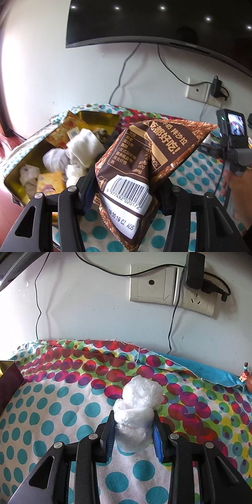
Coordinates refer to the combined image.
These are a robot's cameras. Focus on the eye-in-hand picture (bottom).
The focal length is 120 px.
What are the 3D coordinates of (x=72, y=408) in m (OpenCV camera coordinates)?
(-0.081, 0.044, 0.163)

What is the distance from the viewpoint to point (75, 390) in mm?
189

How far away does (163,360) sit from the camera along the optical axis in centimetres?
20.3

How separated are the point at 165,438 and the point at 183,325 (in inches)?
8.67

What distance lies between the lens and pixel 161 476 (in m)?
0.091

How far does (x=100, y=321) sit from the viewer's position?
25.5 cm

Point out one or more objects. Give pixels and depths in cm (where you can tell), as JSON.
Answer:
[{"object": "spotted cloth", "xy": [56, 407], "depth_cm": 16.2}, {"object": "small figurine", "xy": [250, 382]}, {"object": "crumpled clear plastic bag", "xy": [138, 403]}]

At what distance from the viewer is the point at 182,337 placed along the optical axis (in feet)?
0.736

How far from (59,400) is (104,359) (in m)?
0.119

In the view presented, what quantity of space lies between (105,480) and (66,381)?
0.582 feet

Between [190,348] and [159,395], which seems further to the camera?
[190,348]

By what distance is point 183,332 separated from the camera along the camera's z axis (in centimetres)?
21.6

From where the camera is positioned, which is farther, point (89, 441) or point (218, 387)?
point (218, 387)

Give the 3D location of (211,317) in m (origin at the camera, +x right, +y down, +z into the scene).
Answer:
(0.168, -0.127, 0.170)

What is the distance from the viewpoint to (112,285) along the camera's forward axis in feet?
0.631

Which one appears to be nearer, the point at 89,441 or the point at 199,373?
the point at 89,441

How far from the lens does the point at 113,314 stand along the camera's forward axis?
0.237 meters

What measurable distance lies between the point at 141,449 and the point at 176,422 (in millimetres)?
73
